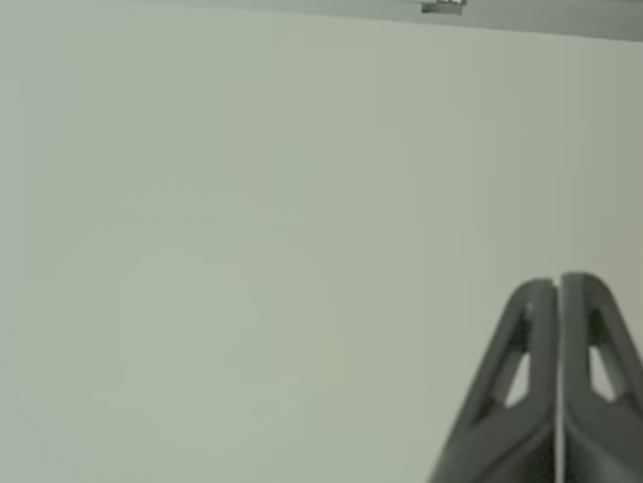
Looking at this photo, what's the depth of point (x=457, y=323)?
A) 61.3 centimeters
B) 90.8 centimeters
B)
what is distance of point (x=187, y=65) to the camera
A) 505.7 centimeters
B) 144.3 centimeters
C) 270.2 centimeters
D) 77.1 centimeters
D)
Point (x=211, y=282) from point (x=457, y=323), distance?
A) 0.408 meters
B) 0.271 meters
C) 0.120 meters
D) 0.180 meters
B)
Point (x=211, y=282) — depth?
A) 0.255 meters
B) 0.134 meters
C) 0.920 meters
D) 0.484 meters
C)
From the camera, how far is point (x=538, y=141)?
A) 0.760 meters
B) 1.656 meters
A)
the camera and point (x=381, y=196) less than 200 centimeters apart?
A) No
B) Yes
B)
